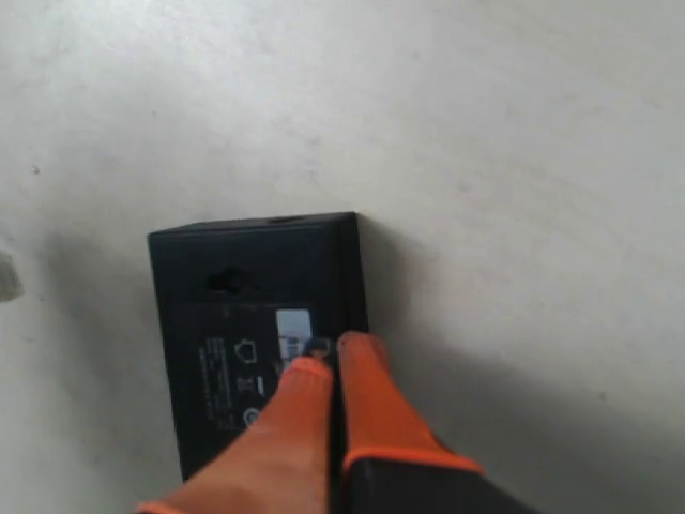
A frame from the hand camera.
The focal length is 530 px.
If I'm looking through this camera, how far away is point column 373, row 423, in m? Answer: 0.080 metres
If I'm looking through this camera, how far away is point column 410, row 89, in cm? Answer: 12.4 centimetres
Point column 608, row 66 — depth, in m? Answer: 0.109 metres
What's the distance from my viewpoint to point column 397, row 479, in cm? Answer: 6.6 centimetres
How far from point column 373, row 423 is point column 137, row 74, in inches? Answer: 4.8 inches
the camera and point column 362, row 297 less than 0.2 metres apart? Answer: yes
